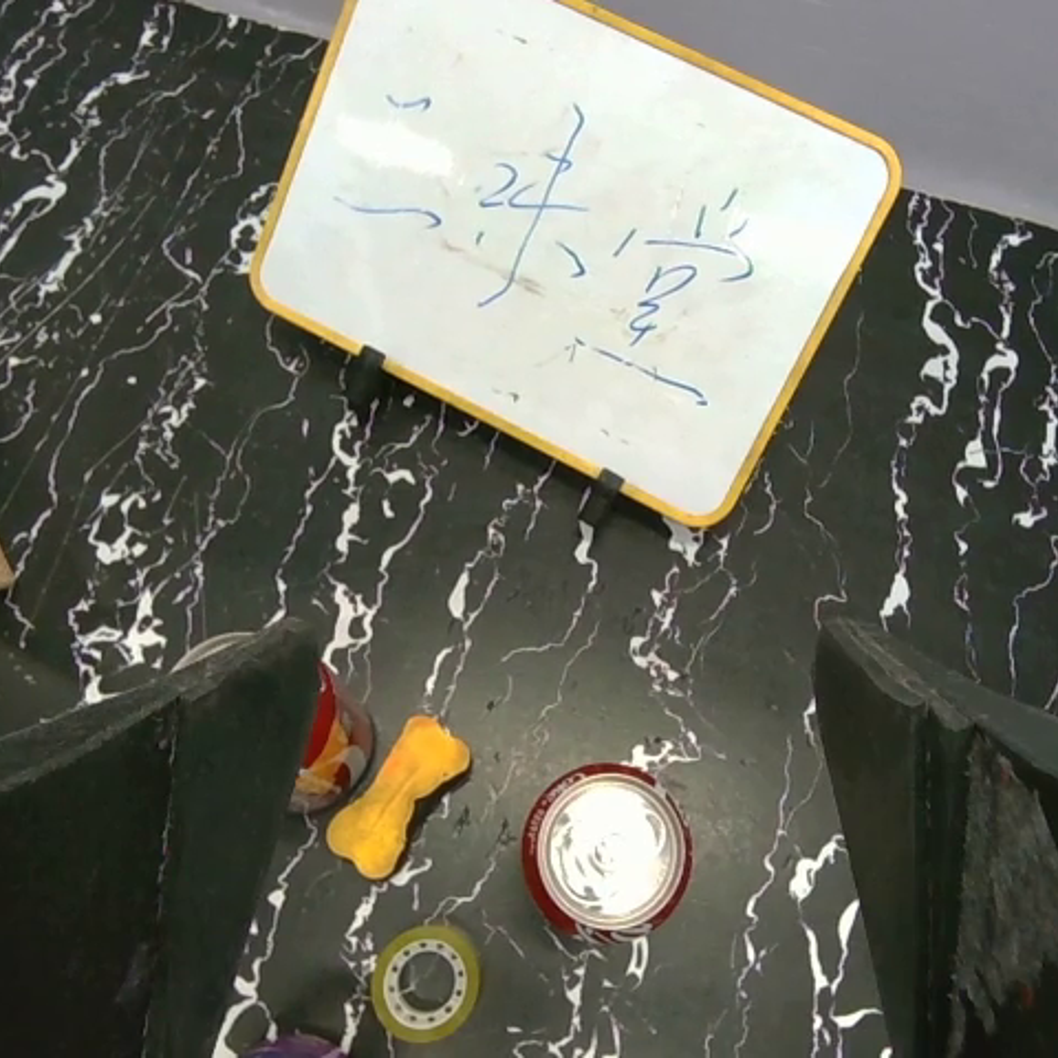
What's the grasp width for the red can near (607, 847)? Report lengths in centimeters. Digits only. 6.3
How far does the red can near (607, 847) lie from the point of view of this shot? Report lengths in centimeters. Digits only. 31.3
